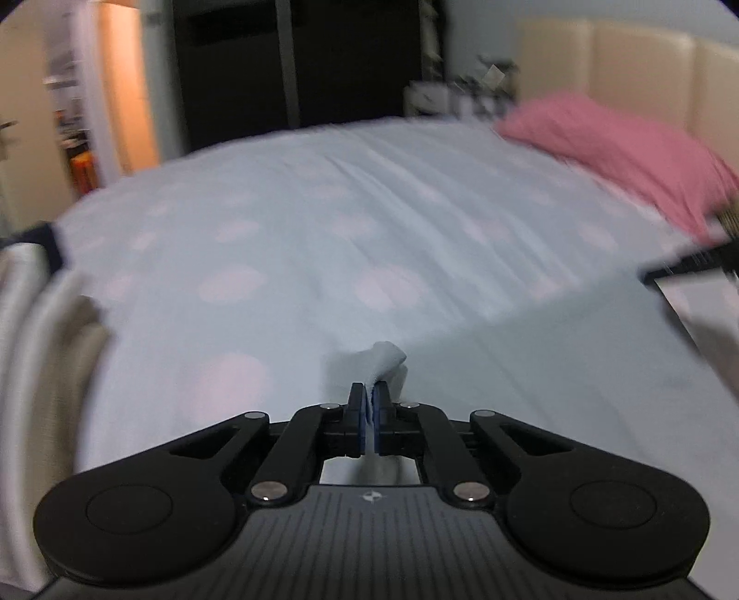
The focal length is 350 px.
As seen in the photo, which lies farther from the camera: the spot at (x=605, y=160) or the spot at (x=159, y=179)?
A. the spot at (x=605, y=160)
B. the spot at (x=159, y=179)
-> B
Distance, the spot at (x=540, y=128) to the spot at (x=181, y=458)?
A. 2101 mm
B. 4270 mm
C. 508 mm
D. 1034 mm
-> D
Between the spot at (x=597, y=382) and the spot at (x=540, y=128), what's closest to the camera?
A. the spot at (x=597, y=382)
B. the spot at (x=540, y=128)
-> A
How far does the camera sit from the spot at (x=539, y=110)?
A. 1290 mm
B. 282 mm
C. 777 mm
D. 468 mm
-> C
is the spot at (x=181, y=458) closer than 50 mm to the camera
A. No
B. Yes
-> A
Looking at this photo, what's the depth of the spot at (x=527, y=464)?
A. 132 mm
B. 269 mm
C. 65 mm
D. 548 mm
-> C
